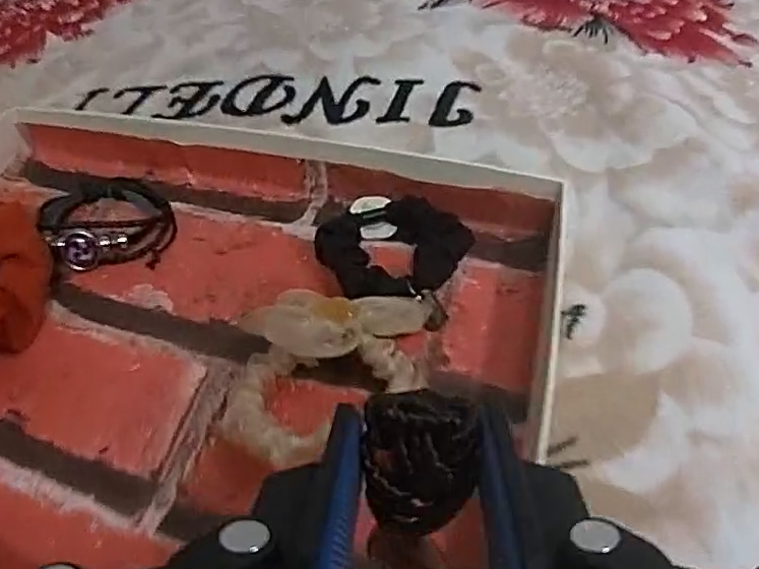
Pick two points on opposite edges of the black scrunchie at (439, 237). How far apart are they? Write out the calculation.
Actual span ~ 6.4 cm
Edges: (329, 269), (470, 231)
Span in the image = sqrt((470 - 329)**2 + (269 - 231)**2) = 146 px
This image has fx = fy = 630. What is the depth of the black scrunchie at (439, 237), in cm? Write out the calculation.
Depth = focal length * actual span / span in the image = 630 * 6.4 / 146 = 27.6 cm
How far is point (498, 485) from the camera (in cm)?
9.2
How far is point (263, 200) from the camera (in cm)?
31.4
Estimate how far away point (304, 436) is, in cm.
22.0
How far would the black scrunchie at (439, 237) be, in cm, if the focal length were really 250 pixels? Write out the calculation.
Depth = focal length * actual span / span in the image = 250 * 6.4 / 146 = 11.0 cm
